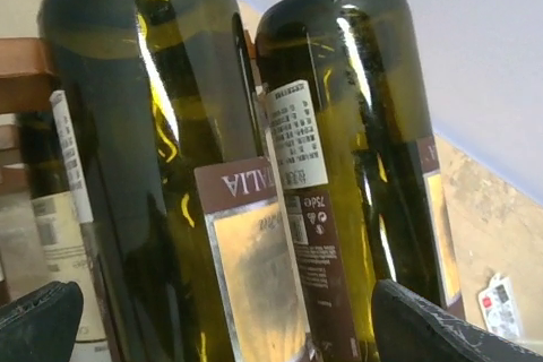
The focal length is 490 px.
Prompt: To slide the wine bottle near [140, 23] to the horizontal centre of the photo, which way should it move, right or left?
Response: right

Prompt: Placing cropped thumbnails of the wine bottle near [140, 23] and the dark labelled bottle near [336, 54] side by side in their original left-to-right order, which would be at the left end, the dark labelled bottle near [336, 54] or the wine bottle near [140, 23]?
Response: the wine bottle

